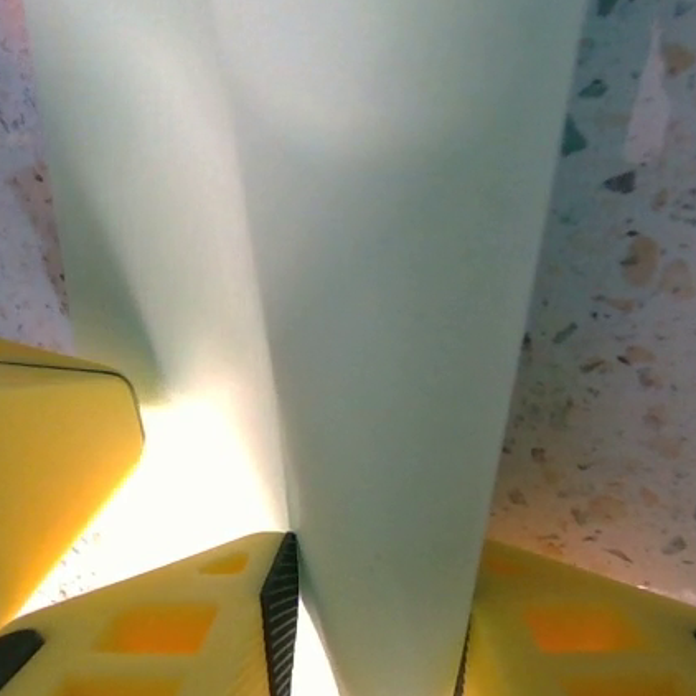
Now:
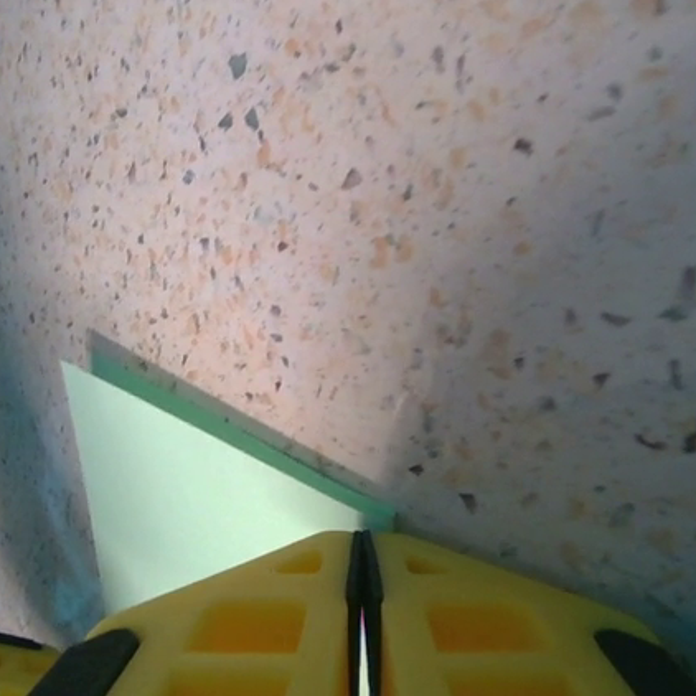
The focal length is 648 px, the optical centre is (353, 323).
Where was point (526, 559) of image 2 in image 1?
moved
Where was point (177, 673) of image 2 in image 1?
on the gripper
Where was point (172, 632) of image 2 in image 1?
on the gripper
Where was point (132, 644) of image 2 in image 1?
on the gripper
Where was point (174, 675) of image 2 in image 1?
on the gripper
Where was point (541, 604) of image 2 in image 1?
on the gripper
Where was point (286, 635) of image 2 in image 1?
on the gripper
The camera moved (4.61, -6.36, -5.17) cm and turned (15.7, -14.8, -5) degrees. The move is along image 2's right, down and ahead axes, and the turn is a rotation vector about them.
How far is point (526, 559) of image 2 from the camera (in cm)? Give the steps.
Same point in image 1: it moved, so can't triangulate
Depth ≈ 7.8 cm
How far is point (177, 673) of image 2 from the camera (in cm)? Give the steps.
Same point in image 1: it moves with the camera, so can't triangulate
Depth ≈ 5.7 cm
